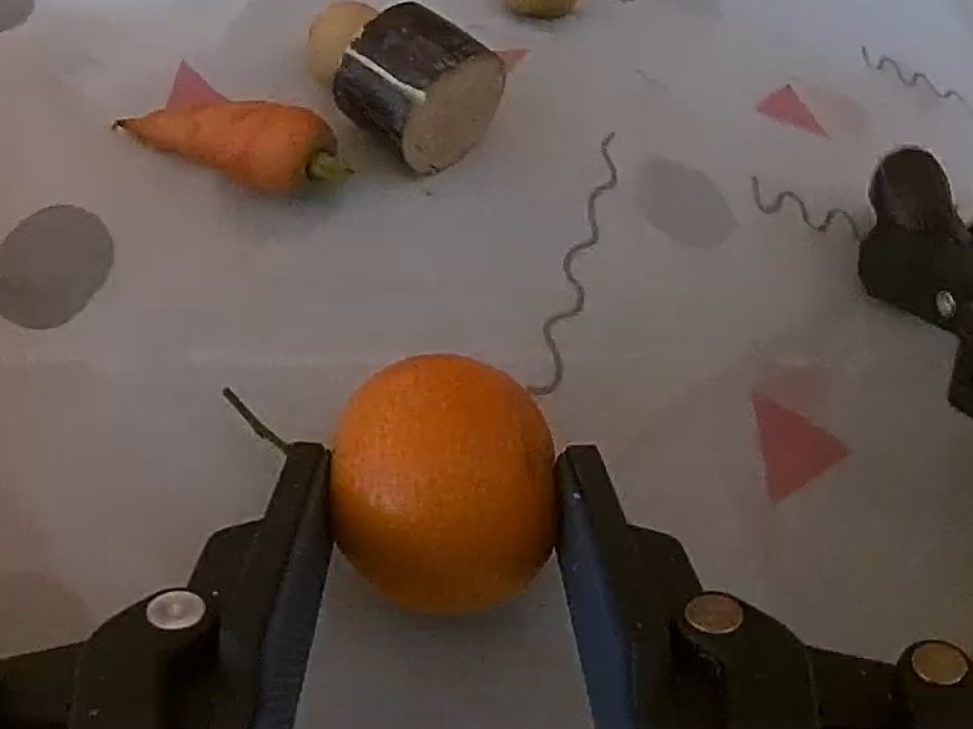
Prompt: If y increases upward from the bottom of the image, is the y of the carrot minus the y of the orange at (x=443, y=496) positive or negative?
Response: Positive

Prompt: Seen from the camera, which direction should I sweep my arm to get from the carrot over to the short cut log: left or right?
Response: Right

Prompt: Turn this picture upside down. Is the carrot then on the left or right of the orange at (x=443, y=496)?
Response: Right

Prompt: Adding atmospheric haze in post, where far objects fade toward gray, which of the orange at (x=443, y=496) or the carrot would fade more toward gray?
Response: The carrot

